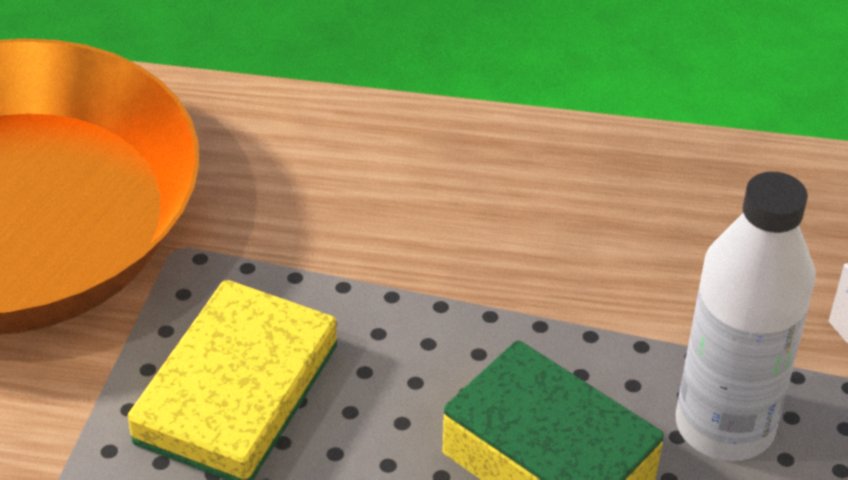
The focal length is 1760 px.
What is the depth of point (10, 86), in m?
1.150
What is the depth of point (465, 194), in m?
1.115
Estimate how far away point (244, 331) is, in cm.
99.9
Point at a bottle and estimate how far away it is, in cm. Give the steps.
Location: (748, 324)
Edges: (696, 302), (802, 328)
Apparent size = √((802 − 696)² + (328 − 302)²) = 109 px
Physical size ≈ 5.5 cm
Depth = focal length × physical size / apparent size = 1760 × 5.5 / 109 = 88.8 cm
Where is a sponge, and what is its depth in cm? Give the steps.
Location: (233, 382)
Edges: (181, 462), (283, 299)
Apparent size = √((283 − 181)² + (462 − 299)²) = 192 px
Physical size ≈ 11.4 cm
Depth = focal length × physical size / apparent size = 1760 × 11.4 / 192 = 104.5 cm
